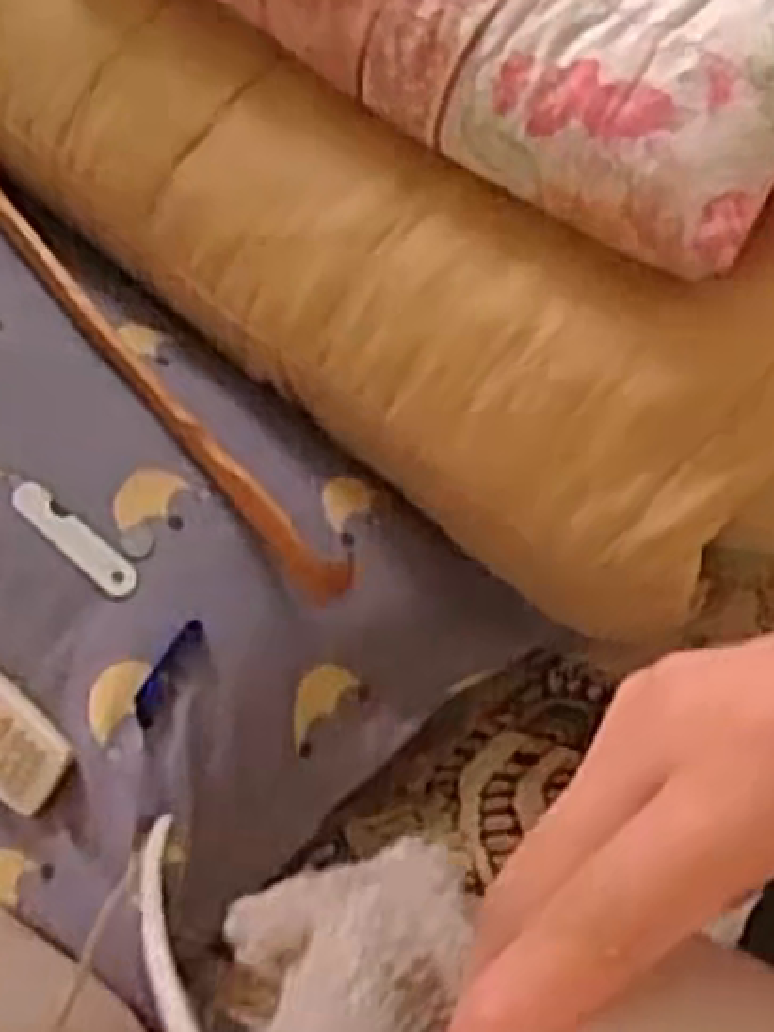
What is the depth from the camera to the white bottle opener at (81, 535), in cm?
81.1
